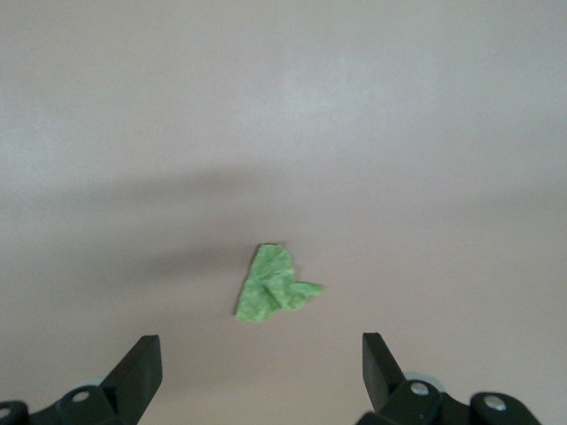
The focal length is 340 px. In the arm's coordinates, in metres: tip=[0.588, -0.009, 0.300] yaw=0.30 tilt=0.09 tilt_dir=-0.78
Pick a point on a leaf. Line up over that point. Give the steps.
Leaf: at (270, 289)
Spot straight below the gripper: (265, 216)
Offset right in the picture ≈ 0.005 m
Offset up in the picture ≈ -0.100 m
Picture right, in the arm's axes = (cos(yaw), sin(yaw)) = (cos(0.30), sin(0.30)) = (0.955, 0.296)
Picture up, in the arm's axes = (-sin(yaw), cos(yaw)) = (-0.296, 0.955)
Move = offset right * picture right + offset up * picture up = 0.005 * (0.955, 0.296) + (-0.100) * (-0.296, 0.955) = (0.034, -0.094) m
Target = tip + move = (0.588, -0.009) + (0.034, -0.094) = (0.622, -0.103) m
Distance to move = sqrt(0.034^2 + (-0.094)^2) = 0.100 m
Lined up to begin with (within 0.02 m)? 0.100 >= 0.02, so no
